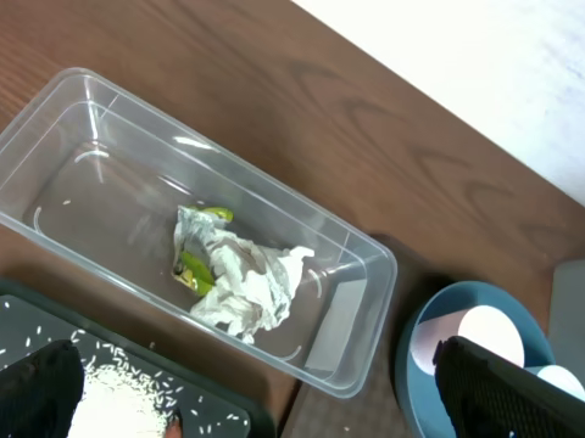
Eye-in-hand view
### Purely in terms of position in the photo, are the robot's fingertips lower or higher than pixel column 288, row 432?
higher

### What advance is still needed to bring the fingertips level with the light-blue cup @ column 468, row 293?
29.0 centimetres

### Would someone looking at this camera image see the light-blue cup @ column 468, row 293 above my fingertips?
yes

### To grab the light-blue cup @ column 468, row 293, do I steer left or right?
right

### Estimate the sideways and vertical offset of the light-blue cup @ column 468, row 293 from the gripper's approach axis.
right: 23.8 centimetres, down: 19.7 centimetres

